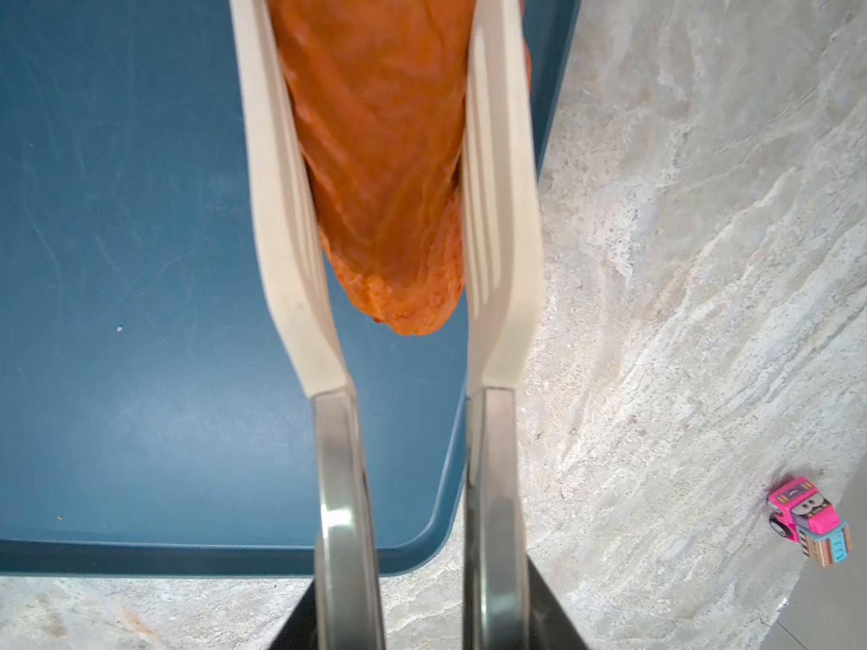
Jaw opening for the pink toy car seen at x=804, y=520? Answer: 3.5 cm
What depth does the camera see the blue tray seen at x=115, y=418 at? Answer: 17.6 cm
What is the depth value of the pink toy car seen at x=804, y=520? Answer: 25.5 cm
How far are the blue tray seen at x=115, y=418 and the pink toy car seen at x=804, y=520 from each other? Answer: 43.3 cm
